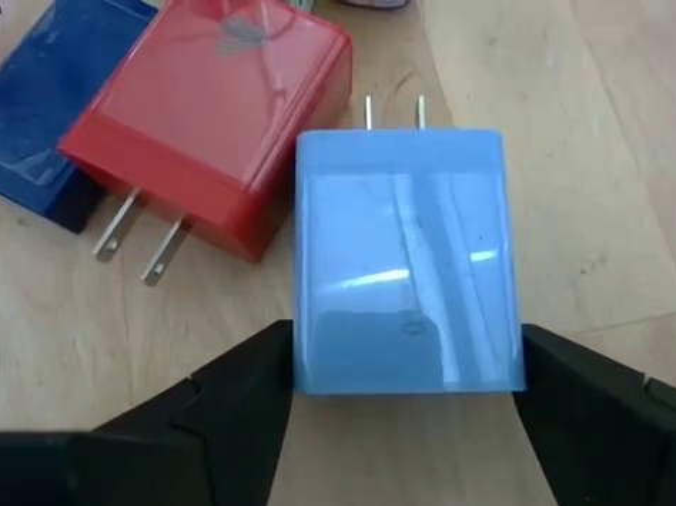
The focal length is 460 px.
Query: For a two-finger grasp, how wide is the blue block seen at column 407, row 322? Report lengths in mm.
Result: Roughly 42 mm.
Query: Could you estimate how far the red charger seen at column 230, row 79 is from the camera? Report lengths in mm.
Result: 99 mm or so.
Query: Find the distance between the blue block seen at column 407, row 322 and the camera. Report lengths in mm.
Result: The camera is 88 mm from the blue block seen at column 407, row 322.
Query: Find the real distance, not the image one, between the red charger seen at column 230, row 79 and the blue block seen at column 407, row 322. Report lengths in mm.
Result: I get 64 mm.
